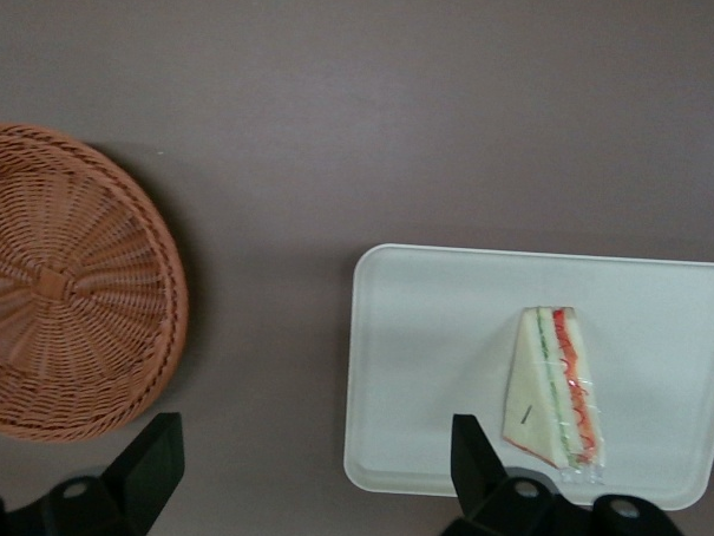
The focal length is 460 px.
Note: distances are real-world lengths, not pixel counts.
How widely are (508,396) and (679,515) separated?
23.3 centimetres

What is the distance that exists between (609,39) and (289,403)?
17.86 inches

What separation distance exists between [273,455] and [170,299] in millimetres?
210

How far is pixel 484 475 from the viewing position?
4.42 inches

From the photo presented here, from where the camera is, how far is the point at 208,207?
43.8cm

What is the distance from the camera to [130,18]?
40.9 centimetres

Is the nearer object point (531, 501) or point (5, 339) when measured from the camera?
point (531, 501)

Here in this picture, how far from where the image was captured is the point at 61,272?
1.447 feet

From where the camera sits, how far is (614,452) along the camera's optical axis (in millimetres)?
474

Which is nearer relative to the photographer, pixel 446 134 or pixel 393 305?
pixel 446 134

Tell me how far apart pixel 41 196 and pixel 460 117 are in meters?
0.398

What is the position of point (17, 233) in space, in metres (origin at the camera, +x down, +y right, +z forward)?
(-0.033, -0.327, 0.436)

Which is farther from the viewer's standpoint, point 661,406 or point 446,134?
point 661,406

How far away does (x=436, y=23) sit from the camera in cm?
40.2

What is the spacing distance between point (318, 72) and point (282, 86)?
3.5 centimetres

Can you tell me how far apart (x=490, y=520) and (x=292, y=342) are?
0.385m

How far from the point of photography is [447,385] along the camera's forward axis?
0.465m

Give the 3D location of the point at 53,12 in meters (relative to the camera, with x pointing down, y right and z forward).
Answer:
(-0.229, -0.272, 0.410)

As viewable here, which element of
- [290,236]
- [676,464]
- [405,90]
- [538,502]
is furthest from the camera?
[676,464]

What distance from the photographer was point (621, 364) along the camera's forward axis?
45.6 centimetres

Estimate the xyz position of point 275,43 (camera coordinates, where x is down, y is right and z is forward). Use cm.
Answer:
(-20.1, -7.3, 40.9)

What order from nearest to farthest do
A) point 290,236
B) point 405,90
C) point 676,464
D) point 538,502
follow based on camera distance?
point 538,502 < point 405,90 < point 290,236 < point 676,464

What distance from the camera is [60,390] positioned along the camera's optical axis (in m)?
0.461
